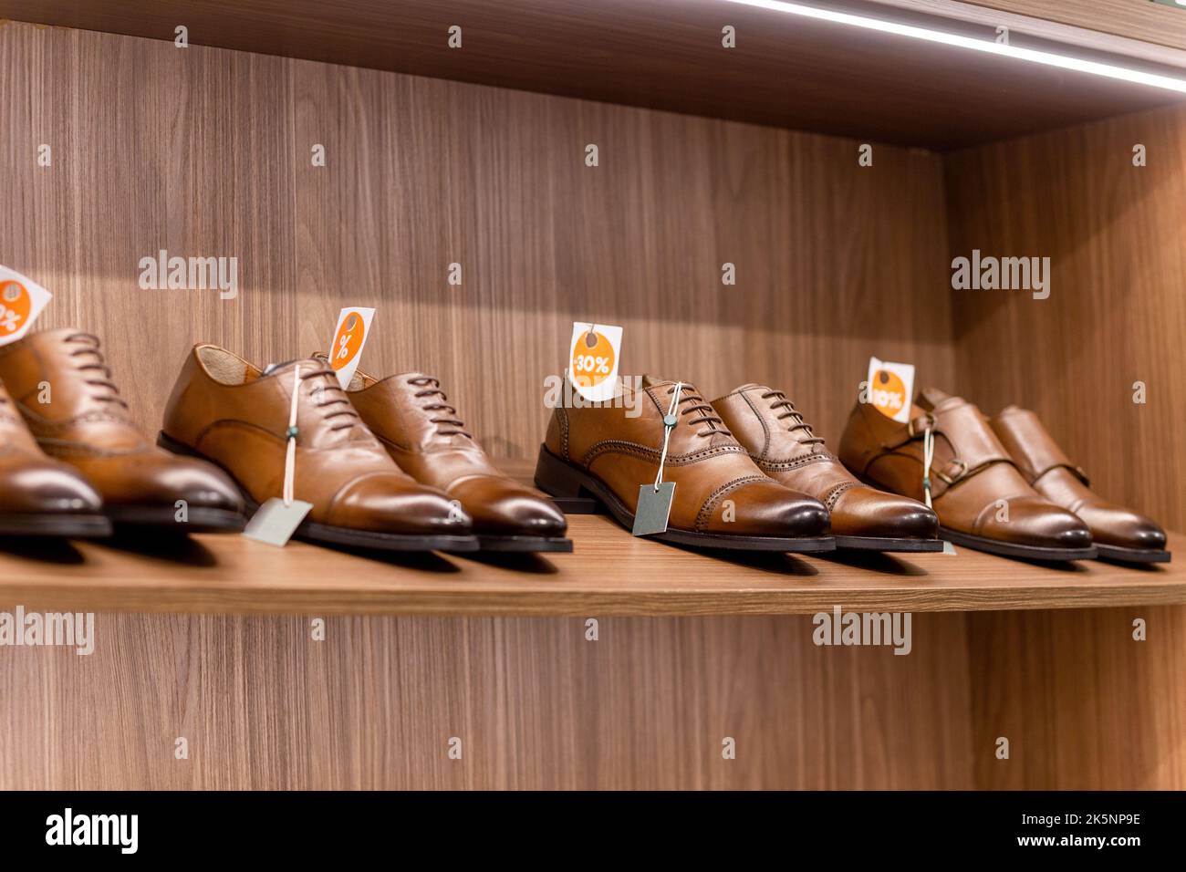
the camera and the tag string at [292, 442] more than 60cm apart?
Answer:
yes
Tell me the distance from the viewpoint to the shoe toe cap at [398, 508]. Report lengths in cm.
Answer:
Looks like 119.9cm.
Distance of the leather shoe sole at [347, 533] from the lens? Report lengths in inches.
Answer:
Looks like 47.8in.
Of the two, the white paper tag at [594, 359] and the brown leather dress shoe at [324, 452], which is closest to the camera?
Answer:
Going with the brown leather dress shoe.
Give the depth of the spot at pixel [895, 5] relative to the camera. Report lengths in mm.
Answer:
Somewhere near 1414mm.
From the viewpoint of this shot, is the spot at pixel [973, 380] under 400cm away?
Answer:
yes
